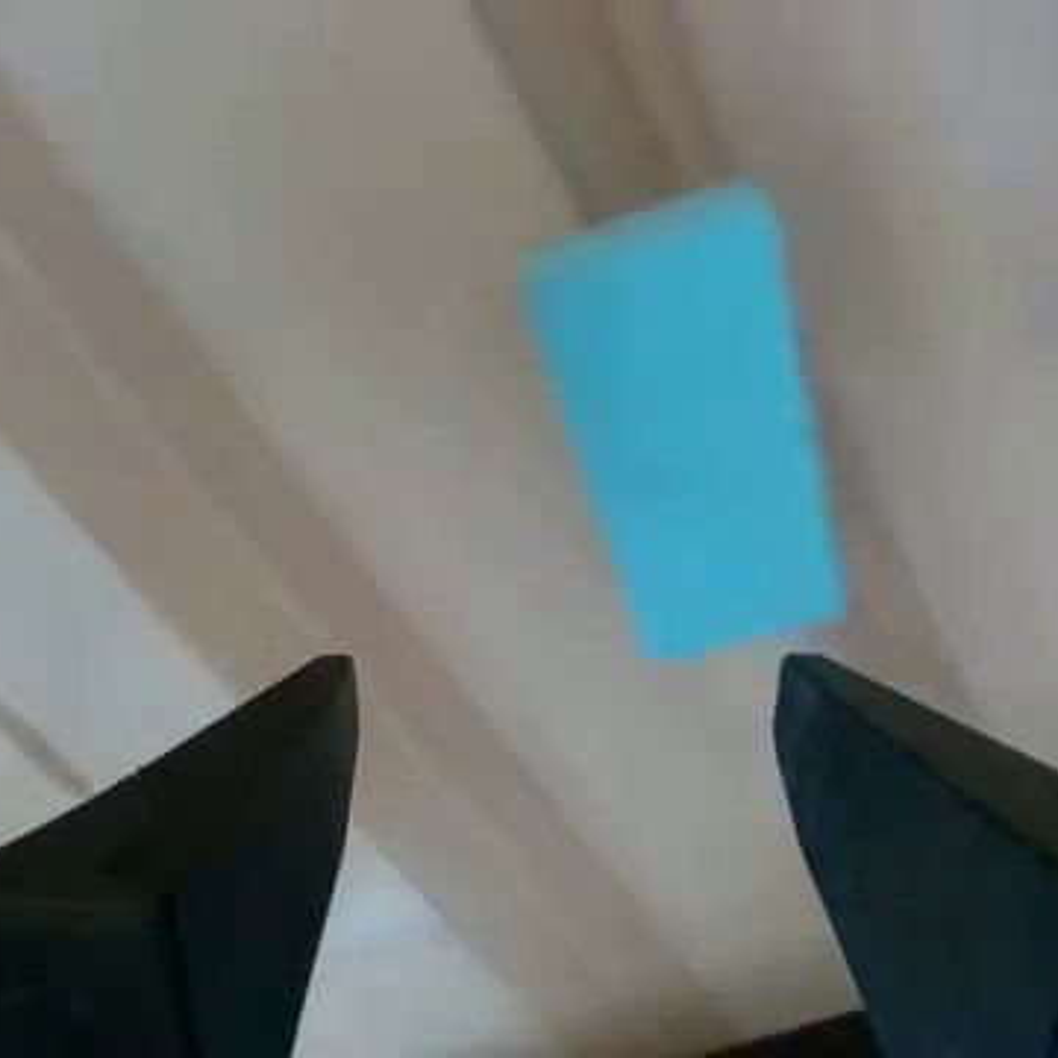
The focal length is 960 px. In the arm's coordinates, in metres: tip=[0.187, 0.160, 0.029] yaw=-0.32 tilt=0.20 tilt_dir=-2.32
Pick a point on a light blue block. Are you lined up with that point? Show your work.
Light blue block: pixel (686, 459)
Where the gripper would land: (574, 512)
Gap right in the picture ≈ 0.013 m
Gap up in the picture ≈ 0.019 m
Picture right, in the arm's axes = (cos(yaw), sin(yaw)) = (cos(-0.32), sin(-0.32)) = (0.949, -0.315)
Picture up, in the arm's axes = (-sin(yaw), cos(yaw)) = (0.315, 0.949)
Move = gap right * picture right + gap up * picture up = 0.013 * (0.949, -0.315) + 0.019 * (0.315, 0.949) = (0.018, 0.014) m
New position = tip + move = (0.187, 0.160) + (0.018, 0.014) = (0.205, 0.174) m
Distance to move = sqrt(0.018^2 + 0.014^2) = 0.023 m
Lined up (within 0.02 m)? 0.023 >= 0.02, so no
